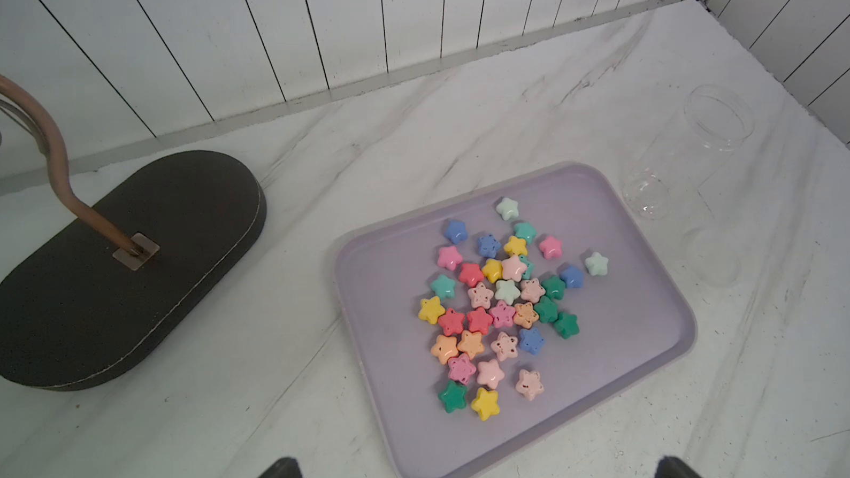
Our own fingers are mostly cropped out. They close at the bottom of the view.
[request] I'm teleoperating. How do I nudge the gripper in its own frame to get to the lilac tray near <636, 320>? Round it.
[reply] right: 16 cm; down: 11 cm; forward: 23 cm
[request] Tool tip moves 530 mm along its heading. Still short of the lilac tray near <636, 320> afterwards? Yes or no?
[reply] no
